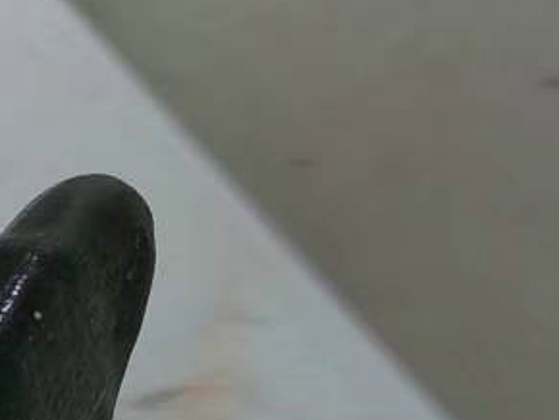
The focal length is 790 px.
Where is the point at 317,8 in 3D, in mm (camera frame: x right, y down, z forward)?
(39, -204, 781)

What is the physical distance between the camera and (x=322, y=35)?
77.7 cm

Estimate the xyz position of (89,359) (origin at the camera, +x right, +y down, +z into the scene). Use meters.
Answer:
(-0.019, 0.015, 0.083)

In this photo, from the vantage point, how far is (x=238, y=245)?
34.6 centimetres

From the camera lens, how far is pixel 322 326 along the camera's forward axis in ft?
1.036

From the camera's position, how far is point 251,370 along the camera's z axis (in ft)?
0.897

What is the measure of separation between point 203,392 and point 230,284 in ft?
0.225

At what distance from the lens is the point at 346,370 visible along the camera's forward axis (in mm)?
296

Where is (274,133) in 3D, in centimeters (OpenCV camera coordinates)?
(-0.3, -7.9, 80.7)

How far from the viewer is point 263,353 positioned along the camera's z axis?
0.934ft

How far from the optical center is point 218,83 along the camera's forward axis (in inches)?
33.27

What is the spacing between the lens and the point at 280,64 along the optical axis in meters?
0.801

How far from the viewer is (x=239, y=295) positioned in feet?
1.023
